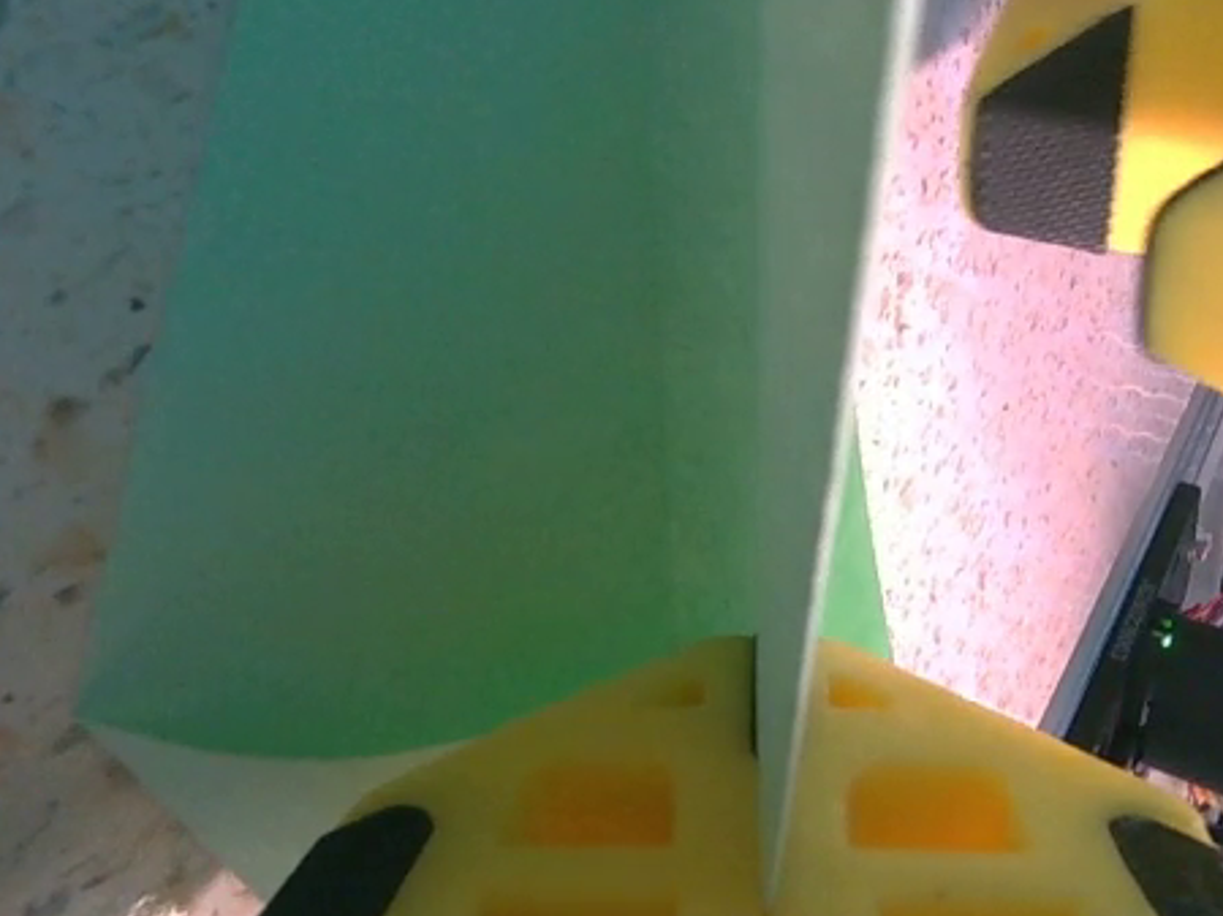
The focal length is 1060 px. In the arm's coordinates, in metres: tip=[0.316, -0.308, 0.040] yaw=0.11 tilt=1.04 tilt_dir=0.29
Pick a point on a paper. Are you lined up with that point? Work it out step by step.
Paper: pixel (512, 284)
Where the gripper would land if it went straight down: (593, 627)
Gap right in the picture ≈ -0.003 m
Gap up in the picture ≈ 0.035 m
Picture right, in the arm's axes = (cos(yaw), sin(yaw)) = (cos(0.11), sin(0.11)) = (0.994, 0.110)
Picture up, in the arm's axes = (-sin(yaw), cos(yaw)) = (-0.110, 0.994)
Move = gap right * picture right + gap up * picture up = -0.003 * (0.994, 0.110) + 0.035 * (-0.110, 0.994) = (-0.007, 0.034) m
Target = tip + move = (0.316, -0.308) + (-0.007, 0.034) = (0.309, -0.274) m
Length of the move = sqrt((-0.007)^2 + 0.034^2) = 0.035 m
Lined up (within 0.02 m)? 0.035 >= 0.02, so no
